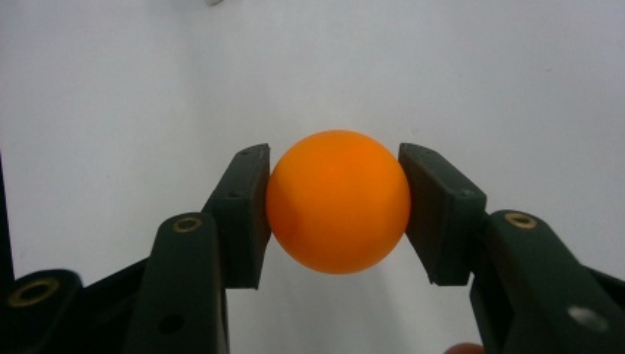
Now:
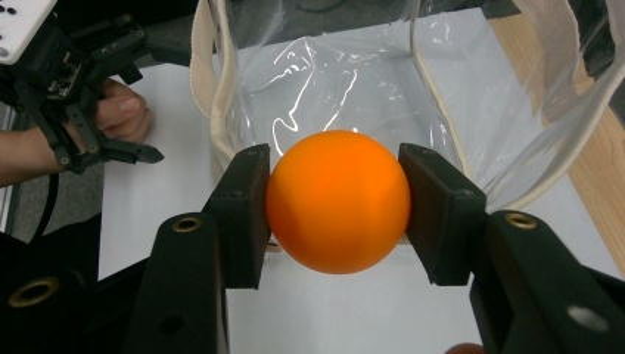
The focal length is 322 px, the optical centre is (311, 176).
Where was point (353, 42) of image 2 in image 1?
out of view
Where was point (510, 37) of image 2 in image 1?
out of view
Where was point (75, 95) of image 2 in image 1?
out of view
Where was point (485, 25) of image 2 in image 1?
out of view
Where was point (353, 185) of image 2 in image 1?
moved
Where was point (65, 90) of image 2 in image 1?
out of view
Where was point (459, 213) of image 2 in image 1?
on the gripper
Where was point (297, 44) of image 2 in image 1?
out of view
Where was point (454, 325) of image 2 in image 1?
[523, 16]
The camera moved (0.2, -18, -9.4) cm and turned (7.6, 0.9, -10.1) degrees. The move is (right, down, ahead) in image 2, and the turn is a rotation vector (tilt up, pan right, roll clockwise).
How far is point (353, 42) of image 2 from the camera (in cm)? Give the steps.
In image 1: out of view, so can't triangulate
Estimated depth ~ 40.8 cm
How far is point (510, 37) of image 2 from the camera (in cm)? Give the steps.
In image 1: out of view, so can't triangulate
Estimated depth ~ 39.9 cm
